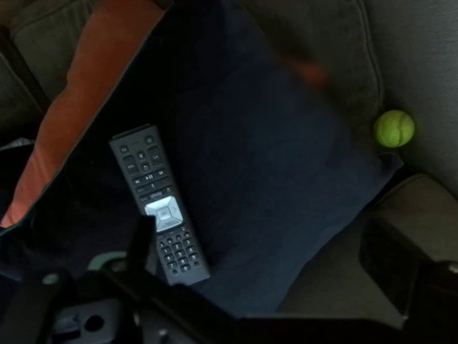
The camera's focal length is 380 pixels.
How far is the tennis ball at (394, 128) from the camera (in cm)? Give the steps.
Physical span ≈ 6.2 cm
Endpoints: (394, 110), (394, 147)
Span in pixels = 147 - 110 = 37 px
Depth = focal length × physical span / span in pixels = 380 × 6.2 / 37 = 63.7 cm
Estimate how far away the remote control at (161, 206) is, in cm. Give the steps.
Physical span ≈ 4.2 cm
Endpoints: (143, 214), (181, 199)
Span in pixels = √((181 - 143)² + (214 - 199)²) = 41 px
Depth = focal length × physical span / span in pixels = 380 × 4.2 / 41 = 38.9 cm
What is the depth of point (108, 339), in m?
0.116
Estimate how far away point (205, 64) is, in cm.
39.3
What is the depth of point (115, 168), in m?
0.408
